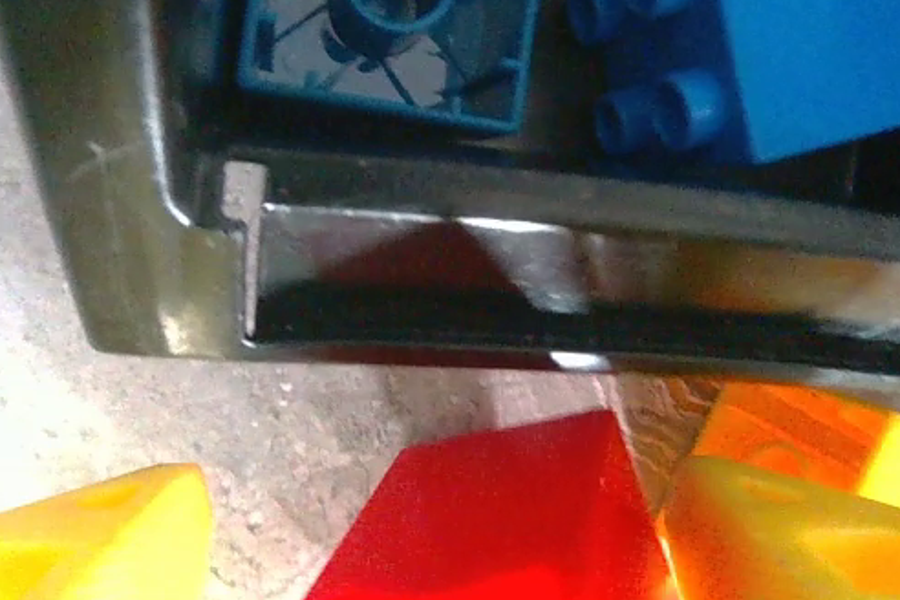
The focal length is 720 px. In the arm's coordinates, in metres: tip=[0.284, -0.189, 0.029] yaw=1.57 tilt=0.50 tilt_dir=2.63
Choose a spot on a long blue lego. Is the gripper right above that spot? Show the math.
Long blue lego: pixel (805, 4)
Going straight down, the gripper lands at: (432, 499)
Gap right in the picture ≈ 0.038 m
Gap up in the picture ≈ 0.060 m
Picture right, in the arm's axes = (cos(yaw), sin(yaw)) = (cos(1.57), sin(1.57)) = (0.001, 1.000)
Picture up, in the arm's axes = (-sin(yaw), cos(yaw)) = (-1.000, 0.001)
Move = gap right × picture right + gap up × picture up = 0.038 × (0.001, 1.000) + 0.060 × (-1.000, 0.001) = (-0.060, 0.038) m
Target = tip + move = (0.284, -0.189) + (-0.060, 0.038) = (0.224, -0.151) m
Distance to move = √((-0.060)² + 0.038²) = 0.071 m
Lined up (within 0.02 m)? 0.071 ≥ 0.02, so no
